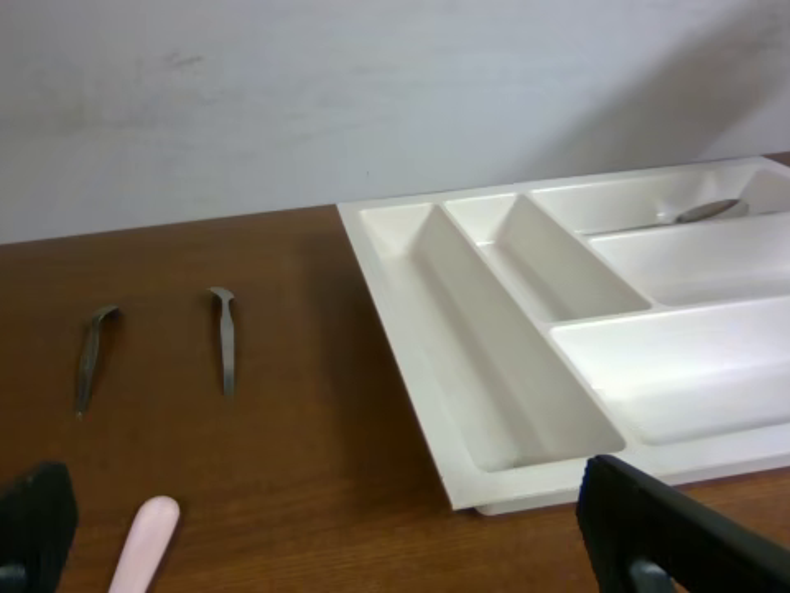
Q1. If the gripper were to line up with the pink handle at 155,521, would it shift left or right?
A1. left

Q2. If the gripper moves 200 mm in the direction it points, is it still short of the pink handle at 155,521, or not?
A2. no

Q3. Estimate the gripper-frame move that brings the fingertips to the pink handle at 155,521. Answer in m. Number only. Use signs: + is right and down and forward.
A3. (-0.090, 0.152, 0.125)

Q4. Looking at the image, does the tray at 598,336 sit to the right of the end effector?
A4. yes

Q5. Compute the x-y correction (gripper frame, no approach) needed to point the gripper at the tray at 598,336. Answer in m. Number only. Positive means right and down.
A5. (0.165, 0.094)

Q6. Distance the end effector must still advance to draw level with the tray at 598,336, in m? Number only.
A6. 0.215

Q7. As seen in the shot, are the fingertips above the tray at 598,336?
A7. no

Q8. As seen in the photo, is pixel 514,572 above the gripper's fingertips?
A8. no

